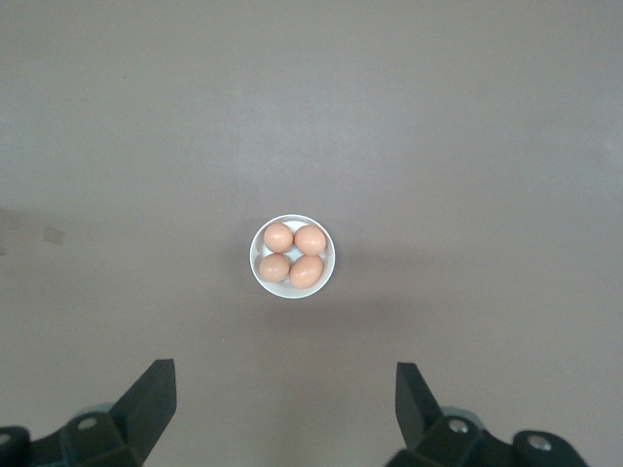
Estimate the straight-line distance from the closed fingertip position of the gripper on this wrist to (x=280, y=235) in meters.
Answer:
0.36

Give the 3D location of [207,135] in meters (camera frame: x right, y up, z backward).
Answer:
(-0.155, 0.145, -0.549)

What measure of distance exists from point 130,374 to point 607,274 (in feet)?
2.50

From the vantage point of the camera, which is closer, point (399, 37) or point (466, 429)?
point (466, 429)

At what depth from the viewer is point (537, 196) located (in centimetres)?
55.9

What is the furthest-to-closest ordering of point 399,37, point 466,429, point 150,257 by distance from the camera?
point 150,257
point 399,37
point 466,429

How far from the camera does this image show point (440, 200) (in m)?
0.56

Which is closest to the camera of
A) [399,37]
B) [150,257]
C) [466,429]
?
[466,429]

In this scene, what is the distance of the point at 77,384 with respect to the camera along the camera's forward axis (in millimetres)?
600

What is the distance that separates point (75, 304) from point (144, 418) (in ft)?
1.84

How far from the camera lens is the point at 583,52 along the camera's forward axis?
0.53m

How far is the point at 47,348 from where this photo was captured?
592 millimetres

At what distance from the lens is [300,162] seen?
554mm

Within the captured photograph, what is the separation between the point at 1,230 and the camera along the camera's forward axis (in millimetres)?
569

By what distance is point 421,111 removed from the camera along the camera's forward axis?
544 millimetres

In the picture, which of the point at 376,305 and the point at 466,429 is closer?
the point at 466,429

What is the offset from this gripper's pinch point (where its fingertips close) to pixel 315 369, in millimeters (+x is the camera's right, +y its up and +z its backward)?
(14, -153, -432)

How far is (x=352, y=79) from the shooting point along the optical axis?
1.765 feet

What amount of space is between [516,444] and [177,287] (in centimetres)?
55.0

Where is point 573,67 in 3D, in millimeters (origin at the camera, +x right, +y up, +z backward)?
(372, 240, -535)

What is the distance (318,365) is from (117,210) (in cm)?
39.0

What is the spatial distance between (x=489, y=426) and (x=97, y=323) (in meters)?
0.65

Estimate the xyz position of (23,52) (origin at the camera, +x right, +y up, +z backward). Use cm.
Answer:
(-41.5, 26.2, -53.5)

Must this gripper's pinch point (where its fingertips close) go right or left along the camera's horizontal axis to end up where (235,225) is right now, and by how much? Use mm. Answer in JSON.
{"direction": "left", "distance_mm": 108}

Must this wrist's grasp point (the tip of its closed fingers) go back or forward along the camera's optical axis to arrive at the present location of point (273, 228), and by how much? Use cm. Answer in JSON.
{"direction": "forward", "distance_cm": 35.3}

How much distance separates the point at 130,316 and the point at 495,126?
62.2 centimetres

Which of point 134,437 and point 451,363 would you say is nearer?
point 134,437
